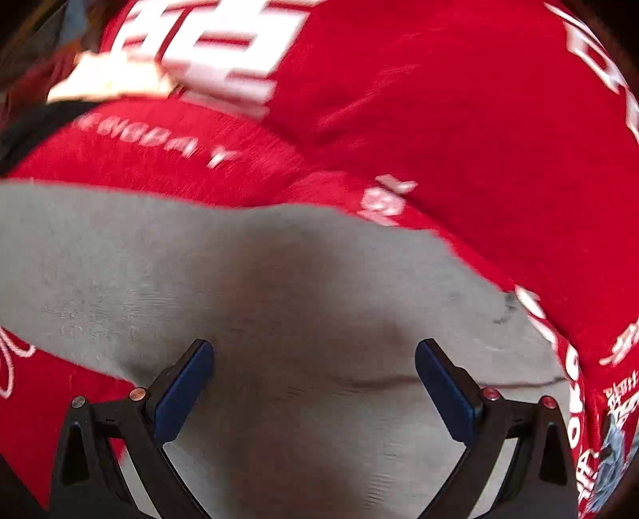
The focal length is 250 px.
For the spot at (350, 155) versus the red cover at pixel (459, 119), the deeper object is the spot at (350, 155).
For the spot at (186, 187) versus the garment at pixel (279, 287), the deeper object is the spot at (186, 187).
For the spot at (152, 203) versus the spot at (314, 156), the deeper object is the spot at (314, 156).
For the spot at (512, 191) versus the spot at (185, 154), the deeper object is the spot at (185, 154).
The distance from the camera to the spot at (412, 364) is 14.6 cm.
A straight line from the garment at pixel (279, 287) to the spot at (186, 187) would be 12.7 cm long.
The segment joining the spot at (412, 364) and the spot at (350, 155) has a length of 20.4 cm.
